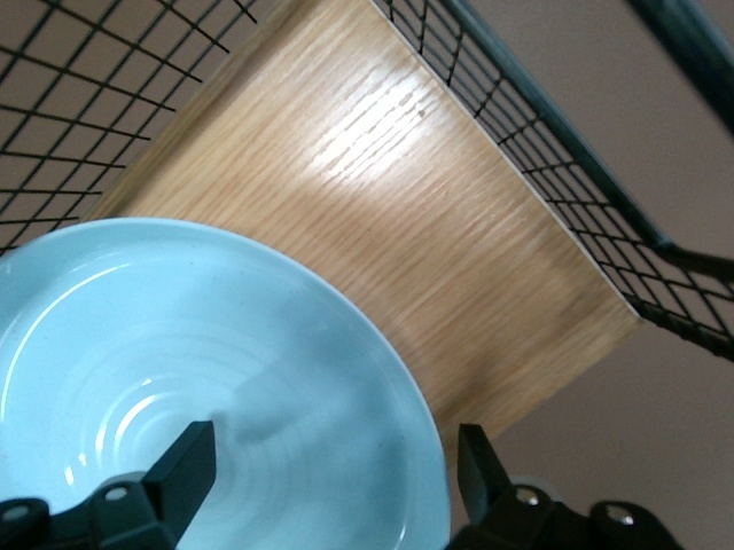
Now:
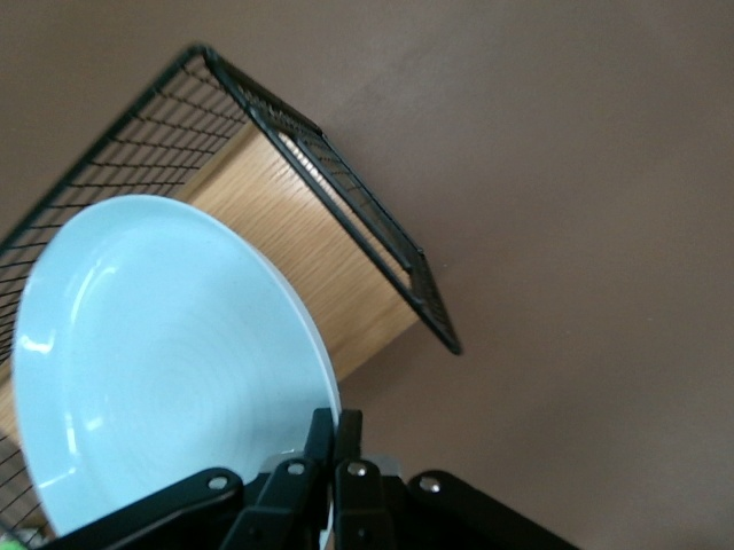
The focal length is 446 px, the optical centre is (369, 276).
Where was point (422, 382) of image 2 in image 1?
[524, 436]
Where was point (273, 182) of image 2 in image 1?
[339, 99]
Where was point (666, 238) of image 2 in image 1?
out of view
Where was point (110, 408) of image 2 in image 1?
out of view
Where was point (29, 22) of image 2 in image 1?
out of view
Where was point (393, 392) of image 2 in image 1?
hidden
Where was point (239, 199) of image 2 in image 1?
[275, 134]
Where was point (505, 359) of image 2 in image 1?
[646, 404]
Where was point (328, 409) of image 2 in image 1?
on the gripper
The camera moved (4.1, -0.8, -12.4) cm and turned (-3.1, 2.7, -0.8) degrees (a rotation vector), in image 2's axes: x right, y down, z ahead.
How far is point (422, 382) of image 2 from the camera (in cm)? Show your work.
In image 1: (524, 436)
Lens distortion: small
Without the rotation = (524, 436) rotated by (3.1, -2.7, 0.8) degrees = (496, 409)
Disparity in x = 496 - 422 = 74 px
Pixels from centre = 496 - 369 = 127 px
Depth = (focal length * move right - pixels from centre * move ahead) / disparity = (446 * 4.1 - 127 * (-12.4)) / 74 = (1828.6 - (-1574.8)) / 74 = 3403.4 / 74 = 46.0 cm
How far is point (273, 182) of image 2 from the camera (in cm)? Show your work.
In image 1: (339, 99)
Lens distortion: small
Without the rotation = (339, 99) rotated by (3.1, -2.7, 0.8) degrees = (320, 69)
Disparity in y = 69 - 182 = -113 px
Pixels from centre = 69 - 276 = -207 px
Depth = (focal length * move down - pixels from centre * move ahead) / disparity = (446 * (-0.8) - (-207) * (-12.4)) / (-113) = (-356.8 - 2566.8) / (-113) = -2923.6 / (-113) = 25.9 cm
